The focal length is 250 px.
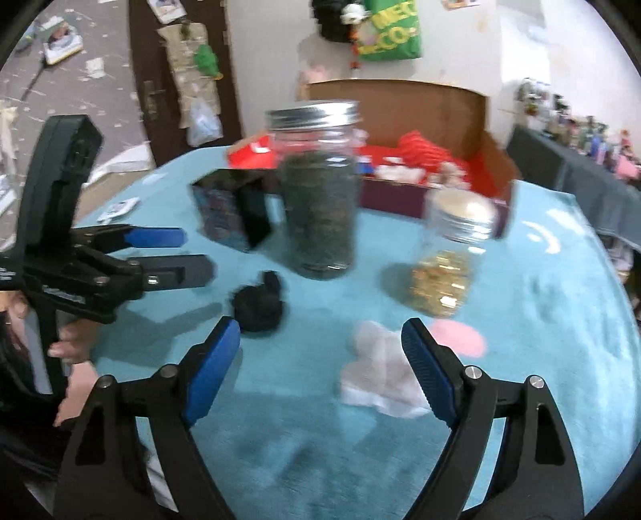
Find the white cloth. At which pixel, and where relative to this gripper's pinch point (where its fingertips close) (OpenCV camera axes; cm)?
(381, 379), offset (3.4, 3.3, -0.8)

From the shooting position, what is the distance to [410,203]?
0.778 feet

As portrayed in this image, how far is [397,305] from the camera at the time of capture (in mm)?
167

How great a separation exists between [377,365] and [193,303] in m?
0.148

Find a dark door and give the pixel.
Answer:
(152, 50)

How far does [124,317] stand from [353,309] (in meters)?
0.203

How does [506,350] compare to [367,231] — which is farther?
[367,231]

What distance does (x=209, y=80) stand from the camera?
3.978 feet

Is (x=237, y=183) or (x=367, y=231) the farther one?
(x=367, y=231)

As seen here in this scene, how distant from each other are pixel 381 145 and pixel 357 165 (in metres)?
0.353

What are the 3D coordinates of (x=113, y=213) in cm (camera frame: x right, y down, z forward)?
(-37.6, -7.6, 33.4)

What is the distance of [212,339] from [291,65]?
169.7 cm

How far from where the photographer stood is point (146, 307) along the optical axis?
180 mm

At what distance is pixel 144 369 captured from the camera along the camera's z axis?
0.434 feet

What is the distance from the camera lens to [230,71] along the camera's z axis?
1.371 meters

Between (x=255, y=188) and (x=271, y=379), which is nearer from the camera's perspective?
(x=271, y=379)

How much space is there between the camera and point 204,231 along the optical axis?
0.268m

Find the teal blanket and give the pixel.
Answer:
(540,320)

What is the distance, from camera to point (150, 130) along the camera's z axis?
1030 mm

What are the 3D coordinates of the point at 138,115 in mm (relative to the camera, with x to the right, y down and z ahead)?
(-970, -753, 905)
